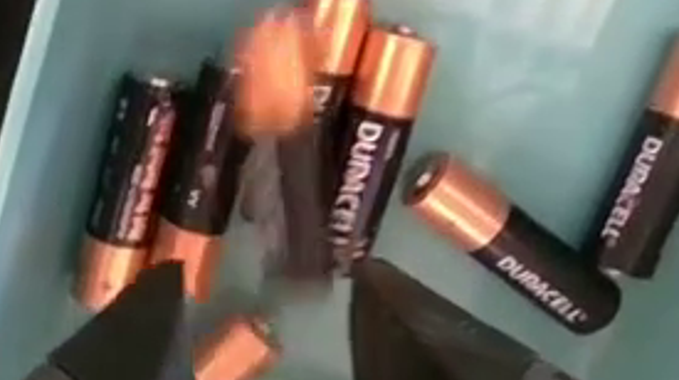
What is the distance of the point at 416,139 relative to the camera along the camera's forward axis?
0.160 metres

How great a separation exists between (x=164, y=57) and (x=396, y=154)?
4.6 centimetres

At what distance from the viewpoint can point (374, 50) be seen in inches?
5.65

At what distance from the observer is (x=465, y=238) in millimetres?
158

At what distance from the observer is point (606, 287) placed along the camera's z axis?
0.552ft

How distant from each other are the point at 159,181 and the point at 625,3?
9.1 centimetres

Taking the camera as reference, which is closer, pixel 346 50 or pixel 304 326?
pixel 346 50

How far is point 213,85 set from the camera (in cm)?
14.2

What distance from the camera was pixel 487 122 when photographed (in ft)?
0.527

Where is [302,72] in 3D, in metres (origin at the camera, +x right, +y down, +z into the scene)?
(-0.007, -0.020, 0.138)

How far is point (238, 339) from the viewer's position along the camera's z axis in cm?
15.8

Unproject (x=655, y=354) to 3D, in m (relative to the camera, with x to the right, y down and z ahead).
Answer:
(0.063, 0.033, 0.181)

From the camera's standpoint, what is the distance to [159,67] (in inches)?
5.82

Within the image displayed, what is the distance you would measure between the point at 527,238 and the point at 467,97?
0.094ft

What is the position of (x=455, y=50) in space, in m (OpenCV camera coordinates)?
(0.021, -0.026, 0.154)

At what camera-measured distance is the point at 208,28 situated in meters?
0.147

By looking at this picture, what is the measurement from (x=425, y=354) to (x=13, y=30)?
4.04 inches

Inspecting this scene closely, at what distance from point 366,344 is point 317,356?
0.078m

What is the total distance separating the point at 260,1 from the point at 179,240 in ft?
0.155

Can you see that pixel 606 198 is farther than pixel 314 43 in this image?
Yes

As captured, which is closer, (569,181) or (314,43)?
(314,43)
